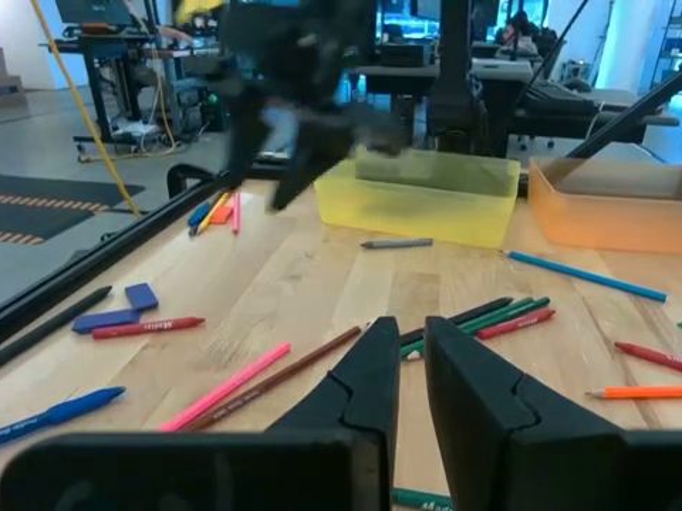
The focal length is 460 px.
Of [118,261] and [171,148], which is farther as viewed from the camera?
[171,148]

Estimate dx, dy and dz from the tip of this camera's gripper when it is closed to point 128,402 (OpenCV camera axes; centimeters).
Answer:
(-16.3, 8.1, 21.5)

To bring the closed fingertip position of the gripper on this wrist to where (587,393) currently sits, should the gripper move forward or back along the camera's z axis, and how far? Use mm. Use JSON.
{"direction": "forward", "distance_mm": 211}

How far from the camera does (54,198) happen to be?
328.6cm

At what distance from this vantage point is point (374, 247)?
0.54 metres

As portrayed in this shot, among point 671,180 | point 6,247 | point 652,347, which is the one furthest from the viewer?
point 6,247

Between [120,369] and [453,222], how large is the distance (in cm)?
38.0

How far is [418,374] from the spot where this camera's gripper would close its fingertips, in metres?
0.25

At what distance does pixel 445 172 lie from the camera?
71.0 centimetres

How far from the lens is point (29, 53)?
17.940 feet

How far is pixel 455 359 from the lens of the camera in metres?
0.08

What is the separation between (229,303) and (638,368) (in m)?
0.35

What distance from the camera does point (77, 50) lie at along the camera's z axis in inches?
143.78

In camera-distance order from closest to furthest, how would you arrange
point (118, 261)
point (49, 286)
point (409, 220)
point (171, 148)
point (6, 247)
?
point (49, 286)
point (118, 261)
point (409, 220)
point (6, 247)
point (171, 148)

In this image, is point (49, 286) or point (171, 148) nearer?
point (49, 286)

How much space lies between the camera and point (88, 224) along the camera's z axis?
284.4 centimetres

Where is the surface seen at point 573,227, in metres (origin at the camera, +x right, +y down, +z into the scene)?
(0.280, -0.033, 0.536)

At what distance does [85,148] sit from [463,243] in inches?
186.83

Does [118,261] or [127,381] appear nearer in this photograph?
[127,381]

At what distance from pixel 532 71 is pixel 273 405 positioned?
41.83 inches

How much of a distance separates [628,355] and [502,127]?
0.81 metres

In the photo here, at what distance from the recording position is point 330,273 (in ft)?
1.60

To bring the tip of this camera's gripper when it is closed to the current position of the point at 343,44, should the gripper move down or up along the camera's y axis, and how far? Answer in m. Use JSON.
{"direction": "up", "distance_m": 0.177}

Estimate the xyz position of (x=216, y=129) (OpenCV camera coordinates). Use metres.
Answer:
(-1.368, -1.392, 5.201)

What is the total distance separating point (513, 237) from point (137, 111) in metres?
4.75

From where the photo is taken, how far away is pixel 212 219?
617 mm

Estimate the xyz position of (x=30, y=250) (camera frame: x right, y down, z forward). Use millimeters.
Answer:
(-1647, -26, 2537)
